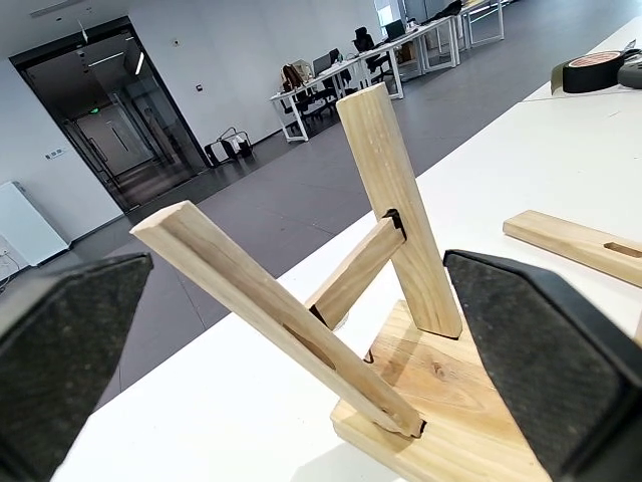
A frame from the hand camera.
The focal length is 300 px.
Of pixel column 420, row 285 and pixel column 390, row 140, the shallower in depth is pixel column 390, row 140.
